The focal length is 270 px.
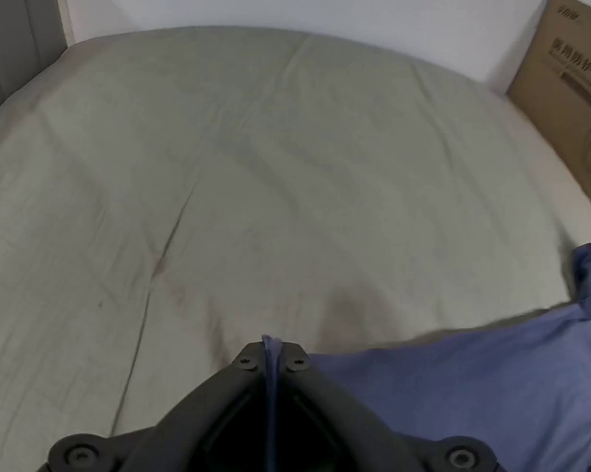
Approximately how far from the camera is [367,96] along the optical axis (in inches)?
15.40

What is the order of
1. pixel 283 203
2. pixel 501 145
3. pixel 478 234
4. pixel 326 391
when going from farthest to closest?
1. pixel 501 145
2. pixel 478 234
3. pixel 283 203
4. pixel 326 391

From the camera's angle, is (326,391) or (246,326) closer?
(326,391)

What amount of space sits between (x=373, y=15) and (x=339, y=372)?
0.837 m

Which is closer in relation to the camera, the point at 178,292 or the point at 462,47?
the point at 178,292

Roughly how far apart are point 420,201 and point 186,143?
25.5cm

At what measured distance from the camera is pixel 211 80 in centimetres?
35.3

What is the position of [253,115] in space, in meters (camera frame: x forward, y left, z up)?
(0.307, 0.049, 0.146)

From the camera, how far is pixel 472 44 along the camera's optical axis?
1.999ft

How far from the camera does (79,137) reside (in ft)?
0.816

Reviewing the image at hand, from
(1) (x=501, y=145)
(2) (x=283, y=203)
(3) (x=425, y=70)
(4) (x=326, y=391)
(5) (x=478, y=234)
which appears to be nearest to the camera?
(4) (x=326, y=391)

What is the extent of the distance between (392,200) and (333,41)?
556 millimetres

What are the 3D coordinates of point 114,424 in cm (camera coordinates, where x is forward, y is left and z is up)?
(11.8, 11.0, -12.0)

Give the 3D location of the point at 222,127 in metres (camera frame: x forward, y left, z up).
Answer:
(0.285, 0.081, 0.123)

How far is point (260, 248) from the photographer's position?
0.207 meters

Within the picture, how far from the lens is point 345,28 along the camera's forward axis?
0.614 metres

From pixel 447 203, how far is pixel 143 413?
334mm

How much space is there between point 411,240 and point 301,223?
0.102m

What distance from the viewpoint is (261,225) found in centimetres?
21.9

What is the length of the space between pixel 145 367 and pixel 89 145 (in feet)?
0.845

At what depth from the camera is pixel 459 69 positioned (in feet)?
2.263

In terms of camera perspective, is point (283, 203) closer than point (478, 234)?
Yes

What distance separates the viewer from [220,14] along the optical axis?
22.05 inches
